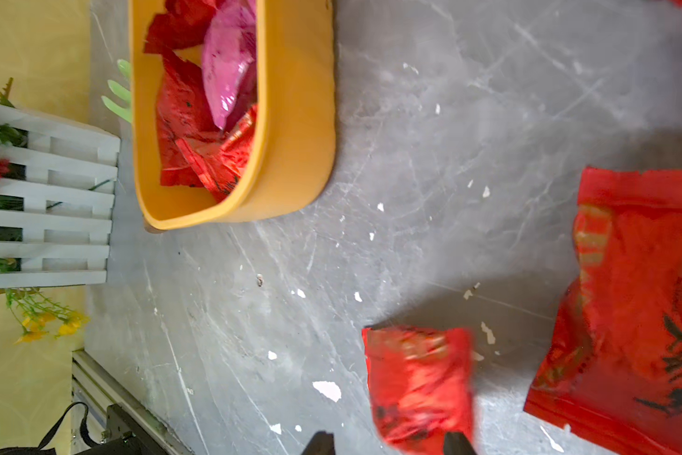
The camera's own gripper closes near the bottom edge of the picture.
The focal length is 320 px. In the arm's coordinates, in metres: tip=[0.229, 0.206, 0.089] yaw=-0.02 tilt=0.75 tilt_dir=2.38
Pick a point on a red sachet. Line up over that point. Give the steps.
Red sachet: pixel (679, 237)
Where the gripper would land: (452, 393)
Offset right in the picture ~ 0.075 m
Offset up in the picture ~ 0.062 m
Picture right, in the arm's axes = (cos(yaw), sin(yaw)) = (cos(-0.02), sin(-0.02)) = (1.000, -0.020)
Picture up, in the arm's axes = (-sin(yaw), cos(yaw)) = (0.020, 1.000)
Move = offset right * picture right + offset up * picture up = 0.075 * (1.000, -0.020) + 0.062 * (0.020, 1.000) = (0.076, 0.060) m
Target = tip + move = (0.229, 0.206) + (0.076, 0.060) = (0.305, 0.266) m
Distance to move = sqrt(0.076**2 + 0.060**2) = 0.097 m
Lined up before the move (within 0.02 m)? 0.097 >= 0.02, so no
